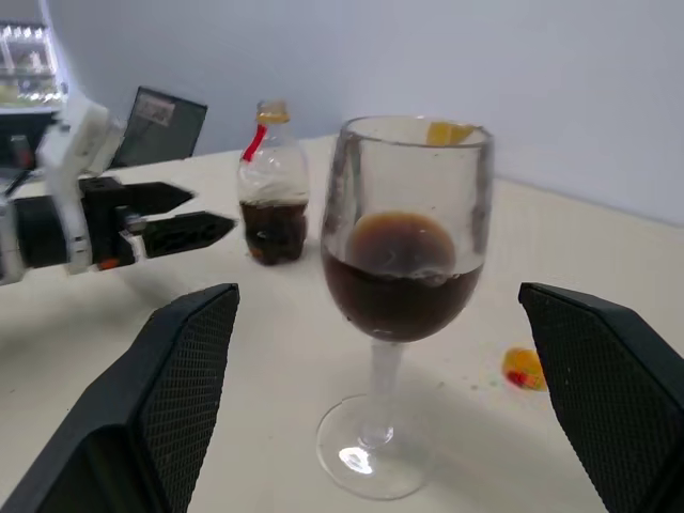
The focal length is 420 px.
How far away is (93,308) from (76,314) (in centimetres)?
1.2

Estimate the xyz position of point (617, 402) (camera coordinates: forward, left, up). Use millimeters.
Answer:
(68, -46, -24)

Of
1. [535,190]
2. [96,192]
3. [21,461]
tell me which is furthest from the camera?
[535,190]

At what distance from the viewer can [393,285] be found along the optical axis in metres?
0.157

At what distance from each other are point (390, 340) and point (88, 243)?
215 millimetres

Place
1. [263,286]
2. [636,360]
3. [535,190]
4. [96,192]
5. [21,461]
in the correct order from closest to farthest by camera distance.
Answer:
[636,360] → [21,461] → [96,192] → [263,286] → [535,190]

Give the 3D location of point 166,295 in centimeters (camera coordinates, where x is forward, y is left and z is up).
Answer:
(34.4, 14.1, -3.2)

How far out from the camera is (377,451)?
233 mm

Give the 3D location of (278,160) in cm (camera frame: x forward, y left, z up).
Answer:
(34.9, 4.9, 7.9)

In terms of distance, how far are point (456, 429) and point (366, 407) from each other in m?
0.055

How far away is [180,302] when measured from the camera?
0.082m

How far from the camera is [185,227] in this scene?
322 mm

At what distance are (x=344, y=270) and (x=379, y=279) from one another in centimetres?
1.5

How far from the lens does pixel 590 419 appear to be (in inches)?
2.96

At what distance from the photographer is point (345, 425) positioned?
0.807 feet

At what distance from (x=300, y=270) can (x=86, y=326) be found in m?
0.182

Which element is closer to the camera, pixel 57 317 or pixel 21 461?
pixel 21 461

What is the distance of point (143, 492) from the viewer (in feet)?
0.198

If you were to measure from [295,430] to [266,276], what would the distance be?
0.171 metres

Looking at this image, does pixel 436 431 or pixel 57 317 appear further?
pixel 57 317

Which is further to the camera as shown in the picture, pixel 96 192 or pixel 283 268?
pixel 283 268

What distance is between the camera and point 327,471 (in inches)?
8.69

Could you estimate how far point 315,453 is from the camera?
9.04 inches
